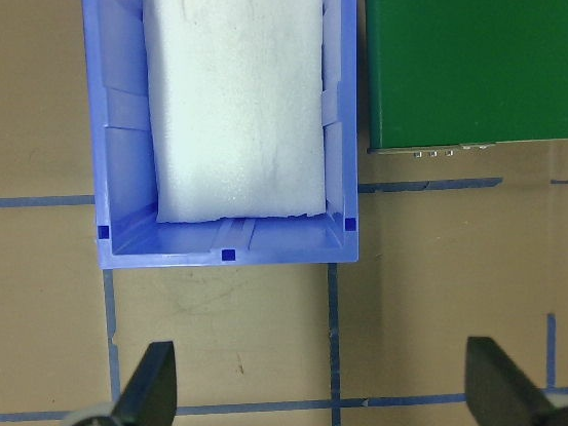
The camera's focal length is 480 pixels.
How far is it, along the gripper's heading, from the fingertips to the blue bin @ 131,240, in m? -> That'd be 0.242 m.
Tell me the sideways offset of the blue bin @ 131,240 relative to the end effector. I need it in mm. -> It comes to 140 mm left.
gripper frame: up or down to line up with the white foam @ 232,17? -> Move up.
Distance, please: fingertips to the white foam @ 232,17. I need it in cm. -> The gap is 37.1 cm.
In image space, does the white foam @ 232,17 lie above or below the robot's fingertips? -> The white foam @ 232,17 appears above the robot's fingertips in the photo.
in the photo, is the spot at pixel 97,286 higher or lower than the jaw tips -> In the photo, the spot at pixel 97,286 appears higher than the jaw tips.
